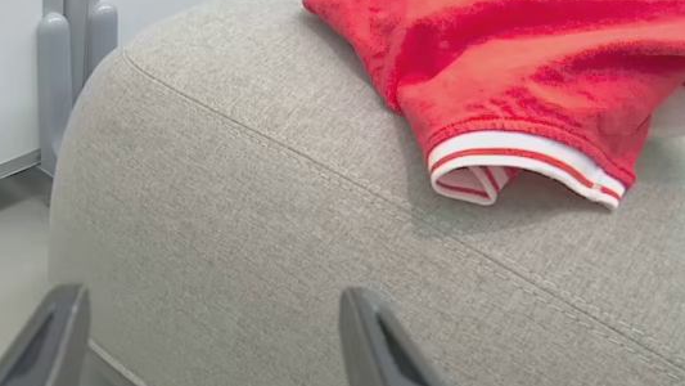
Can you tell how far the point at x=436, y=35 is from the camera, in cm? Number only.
35.5
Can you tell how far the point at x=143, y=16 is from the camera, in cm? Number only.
77.4
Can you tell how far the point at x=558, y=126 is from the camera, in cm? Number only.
30.4
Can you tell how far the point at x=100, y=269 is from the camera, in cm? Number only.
40.9
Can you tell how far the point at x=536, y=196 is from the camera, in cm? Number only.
33.4
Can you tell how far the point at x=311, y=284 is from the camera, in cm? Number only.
33.2
